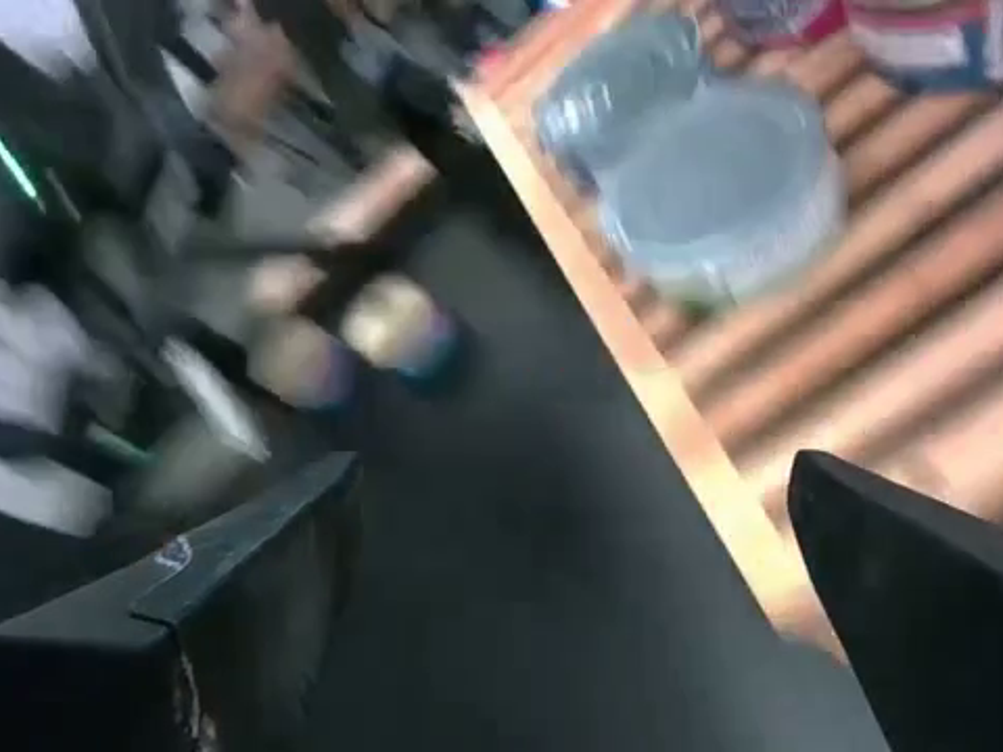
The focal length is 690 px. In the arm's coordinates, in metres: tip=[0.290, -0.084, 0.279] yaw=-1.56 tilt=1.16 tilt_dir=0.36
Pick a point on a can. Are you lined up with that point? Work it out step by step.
Can: pixel (945, 44)
Going straight down, the gripper lands: below the picture
Offset right in the picture ~ 0.093 m
Offset up in the picture ~ 0.161 m
Picture right, in the arm's axes = (cos(yaw), sin(yaw)) = (cos(-1.56), sin(-1.56)) = (0.011, -1.000)
Picture up, in the arm's axes = (-sin(yaw), cos(yaw)) = (1.000, 0.011)
Move = offset right * picture right + offset up * picture up = 0.093 * (0.011, -1.000) + 0.161 * (1.000, 0.011) = (0.162, -0.091) m
Target = tip + move = (0.290, -0.084) + (0.162, -0.091) = (0.452, -0.175) m
Distance to move = sqrt(0.162**2 + (-0.091)**2) = 0.186 m
Lined up (within 0.02 m)? 0.186 >= 0.02, so no
